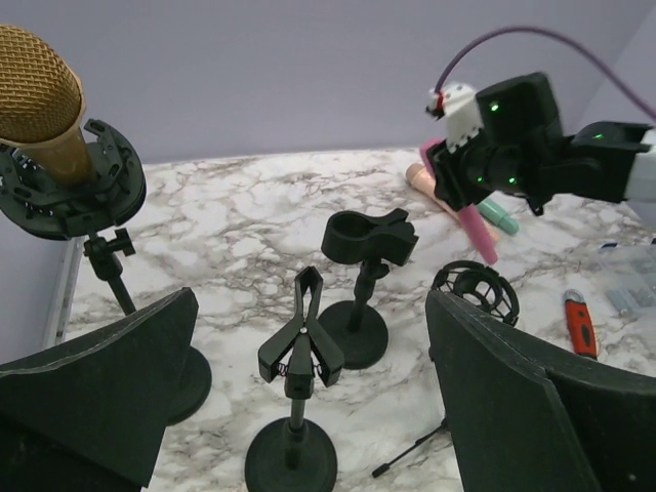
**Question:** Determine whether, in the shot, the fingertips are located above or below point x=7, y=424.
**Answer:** above

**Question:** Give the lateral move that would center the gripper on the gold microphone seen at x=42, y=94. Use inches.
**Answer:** 4.7 in to the left

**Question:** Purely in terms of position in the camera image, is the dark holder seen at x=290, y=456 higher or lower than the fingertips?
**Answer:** lower

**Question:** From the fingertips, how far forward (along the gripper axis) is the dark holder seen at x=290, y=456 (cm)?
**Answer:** 2.4 cm

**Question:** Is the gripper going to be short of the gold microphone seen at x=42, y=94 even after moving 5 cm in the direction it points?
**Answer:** yes

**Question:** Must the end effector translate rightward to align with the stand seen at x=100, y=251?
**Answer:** no

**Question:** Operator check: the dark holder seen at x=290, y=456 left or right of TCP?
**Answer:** left

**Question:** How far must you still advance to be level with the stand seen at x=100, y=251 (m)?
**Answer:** 0.122 m

